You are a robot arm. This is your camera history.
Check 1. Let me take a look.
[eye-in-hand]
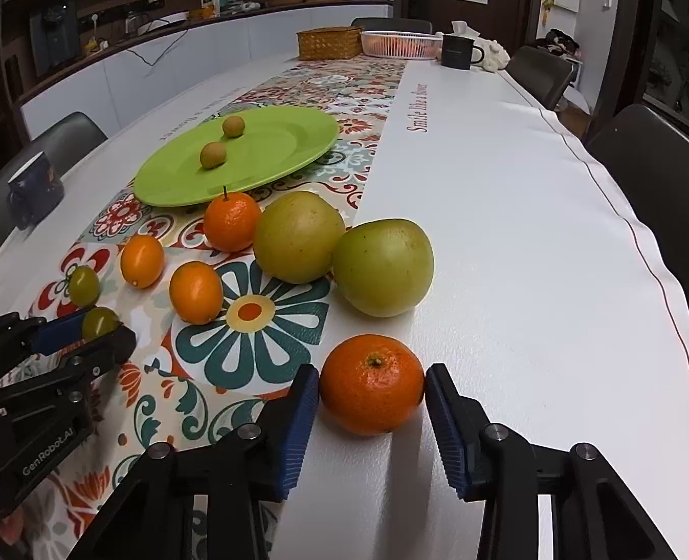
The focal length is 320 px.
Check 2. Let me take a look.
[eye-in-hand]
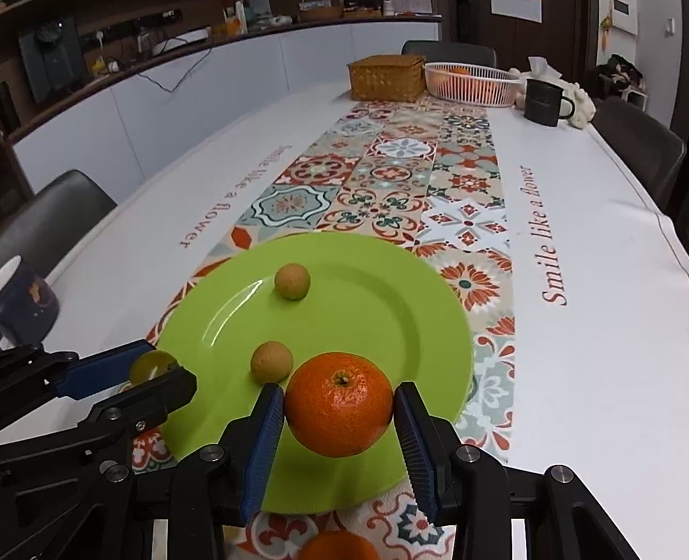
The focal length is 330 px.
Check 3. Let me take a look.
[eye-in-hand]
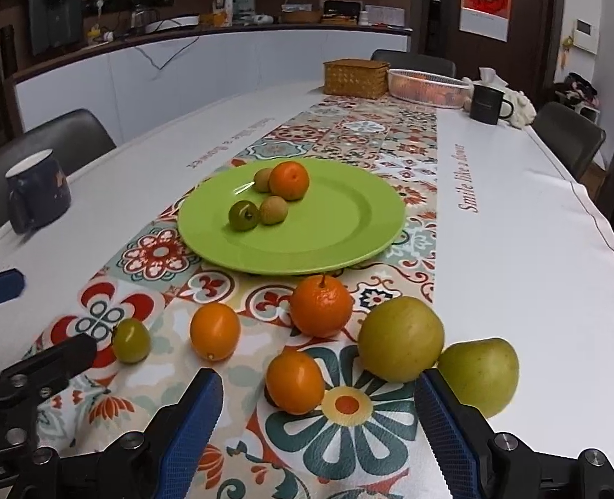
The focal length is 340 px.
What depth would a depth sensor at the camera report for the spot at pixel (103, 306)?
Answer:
0.242 m.
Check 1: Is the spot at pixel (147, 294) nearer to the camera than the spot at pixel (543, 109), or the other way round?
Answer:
The spot at pixel (147, 294).
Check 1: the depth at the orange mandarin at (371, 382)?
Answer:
0.107 m.
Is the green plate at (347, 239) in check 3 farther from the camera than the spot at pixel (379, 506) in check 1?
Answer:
Yep.
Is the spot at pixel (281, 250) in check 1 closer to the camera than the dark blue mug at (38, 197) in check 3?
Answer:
Yep.
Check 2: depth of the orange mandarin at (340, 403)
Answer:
0.106 m.
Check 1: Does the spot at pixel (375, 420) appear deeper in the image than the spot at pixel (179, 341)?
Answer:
Nope.
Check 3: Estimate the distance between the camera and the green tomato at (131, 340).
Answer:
0.189 m.
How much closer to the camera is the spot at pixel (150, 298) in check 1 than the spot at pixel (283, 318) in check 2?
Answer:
0.060 m.
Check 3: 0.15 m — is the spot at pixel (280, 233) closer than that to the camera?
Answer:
Nope.
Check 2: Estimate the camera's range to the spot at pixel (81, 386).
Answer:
0.114 m.
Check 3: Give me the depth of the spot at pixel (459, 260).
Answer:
0.289 m.
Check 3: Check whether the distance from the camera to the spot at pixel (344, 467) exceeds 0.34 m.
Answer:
Nope.
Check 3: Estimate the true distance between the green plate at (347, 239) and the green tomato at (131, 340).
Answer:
0.195 m.
